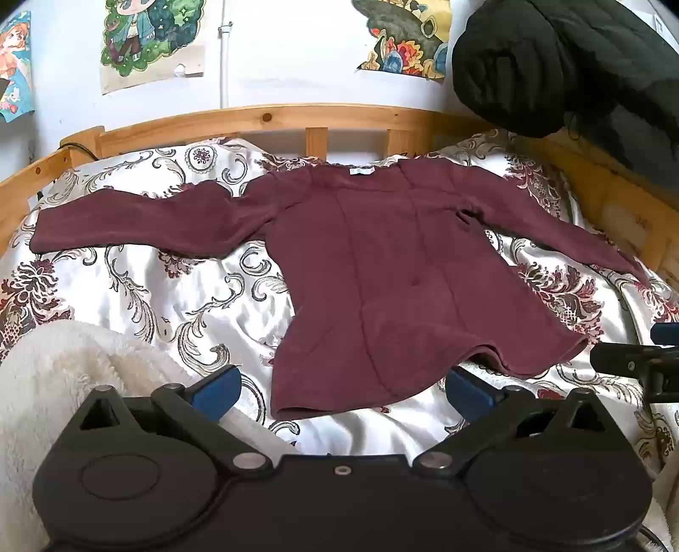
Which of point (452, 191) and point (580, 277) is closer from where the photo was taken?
point (580, 277)

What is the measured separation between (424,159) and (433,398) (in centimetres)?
51.3

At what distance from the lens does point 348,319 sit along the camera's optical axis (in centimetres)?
32.7

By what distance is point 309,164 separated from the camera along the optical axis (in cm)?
62.2

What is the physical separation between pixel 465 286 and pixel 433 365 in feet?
0.573

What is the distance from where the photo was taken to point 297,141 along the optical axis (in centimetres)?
62.9

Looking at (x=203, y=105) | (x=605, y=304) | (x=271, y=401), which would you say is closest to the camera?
(x=271, y=401)

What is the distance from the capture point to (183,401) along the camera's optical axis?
0.083m

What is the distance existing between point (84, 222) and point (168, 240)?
0.130m

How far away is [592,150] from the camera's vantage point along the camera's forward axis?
47.7 cm

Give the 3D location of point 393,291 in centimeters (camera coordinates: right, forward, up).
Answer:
(6.0, 38.6, 0.1)

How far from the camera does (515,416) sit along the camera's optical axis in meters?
0.072

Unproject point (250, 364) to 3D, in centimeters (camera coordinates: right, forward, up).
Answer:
(-9.3, 30.2, -7.2)

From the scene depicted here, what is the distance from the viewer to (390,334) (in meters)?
0.309

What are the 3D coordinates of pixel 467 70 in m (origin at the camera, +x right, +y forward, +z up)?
(0.219, 0.434, 0.393)

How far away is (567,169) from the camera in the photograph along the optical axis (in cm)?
56.0

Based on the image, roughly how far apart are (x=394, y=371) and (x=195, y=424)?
22.6 centimetres

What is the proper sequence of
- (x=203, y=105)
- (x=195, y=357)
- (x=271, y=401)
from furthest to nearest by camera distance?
(x=203, y=105) > (x=195, y=357) > (x=271, y=401)

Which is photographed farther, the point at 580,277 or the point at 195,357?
the point at 580,277

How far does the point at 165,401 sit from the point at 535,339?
387mm

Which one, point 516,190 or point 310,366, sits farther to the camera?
point 516,190

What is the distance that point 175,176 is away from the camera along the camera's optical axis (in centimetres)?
46.5

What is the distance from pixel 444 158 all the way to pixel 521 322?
397 mm
